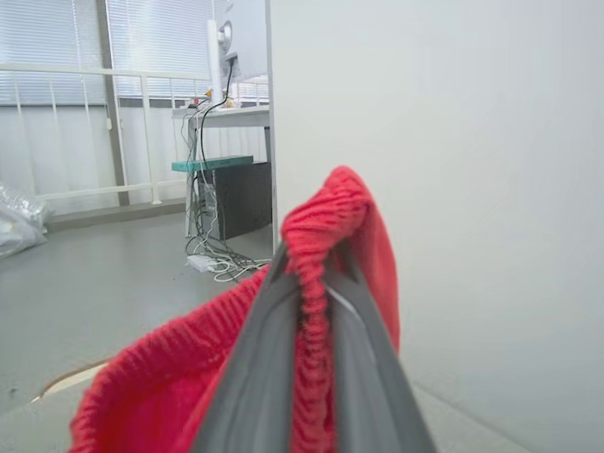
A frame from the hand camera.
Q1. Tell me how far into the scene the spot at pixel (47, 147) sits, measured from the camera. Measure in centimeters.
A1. Around 222.1 cm.

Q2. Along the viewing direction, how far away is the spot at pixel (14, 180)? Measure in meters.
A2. Around 2.141 m.

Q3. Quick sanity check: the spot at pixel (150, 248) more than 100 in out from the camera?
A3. No.

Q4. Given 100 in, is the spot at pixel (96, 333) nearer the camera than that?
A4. Yes.

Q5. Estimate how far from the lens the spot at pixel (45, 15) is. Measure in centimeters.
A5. Around 207.8 cm.

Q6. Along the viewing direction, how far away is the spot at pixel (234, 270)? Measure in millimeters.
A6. Around 1745 mm.

